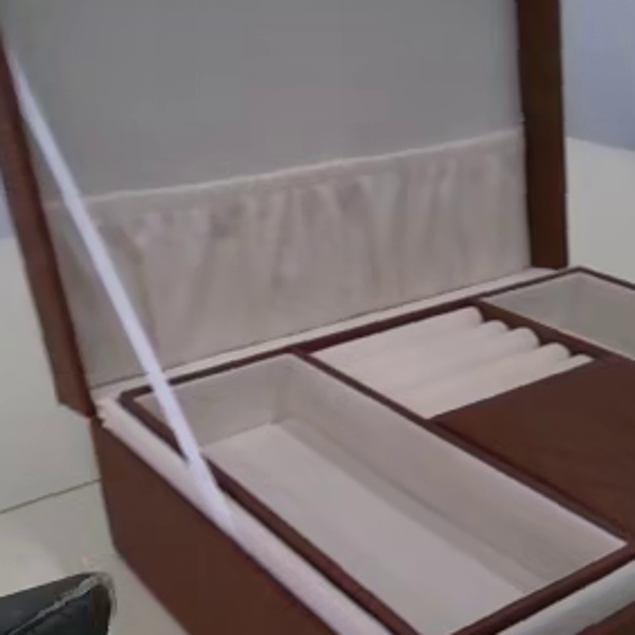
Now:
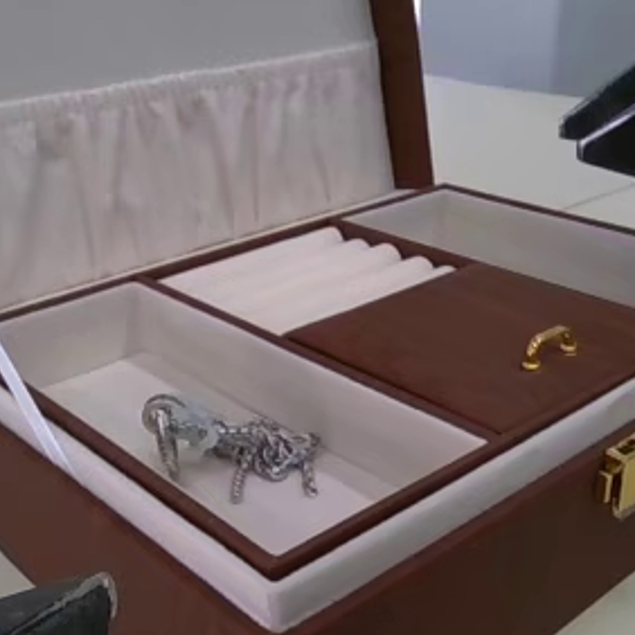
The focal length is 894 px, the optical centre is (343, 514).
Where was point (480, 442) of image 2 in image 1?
[618, 543]
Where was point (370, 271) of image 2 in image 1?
[509, 356]
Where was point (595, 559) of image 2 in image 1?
out of view
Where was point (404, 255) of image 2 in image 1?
[542, 341]
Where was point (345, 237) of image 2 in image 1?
[485, 318]
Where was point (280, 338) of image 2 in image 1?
[427, 422]
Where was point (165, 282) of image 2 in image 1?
[317, 356]
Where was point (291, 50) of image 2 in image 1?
[445, 139]
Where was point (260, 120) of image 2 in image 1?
[410, 203]
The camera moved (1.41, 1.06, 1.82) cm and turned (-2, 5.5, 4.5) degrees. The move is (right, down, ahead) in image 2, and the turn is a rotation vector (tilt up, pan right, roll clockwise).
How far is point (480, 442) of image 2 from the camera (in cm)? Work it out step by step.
In image 1: (618, 543)
Lens distortion: small
Without the rotation = (618, 543) rotated by (2, -5.5, -4.5) degrees = (527, 494)
Disparity in y = 494 - 442 = 52 px
Pixels from centre = 494 - 514 = -20 px
Depth = (focal length * move down - pixels from centre * move ahead) / disparity = (894 * 1.06 - (-20) * 1.82) / 52 = (947.64 - (-36.4)) / 52 = 984.04 / 52 = 18.9 cm
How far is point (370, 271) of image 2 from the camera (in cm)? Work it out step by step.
In image 1: (509, 356)
Lens distortion: small
Without the rotation = (509, 356) rotated by (2, -5.5, -4.5) degrees = (408, 317)
Disparity in y = 317 - 271 = 46 px
Pixels from centre = 317 - 514 = -197 px
Depth = (focal length * move down - pixels from centre * move ahead) / disparity = (894 * 1.06 - (-197) * 1.82) / 46 = (947.64 - (-358.54)) / 46 = 1306.18 / 46 = 28.4 cm
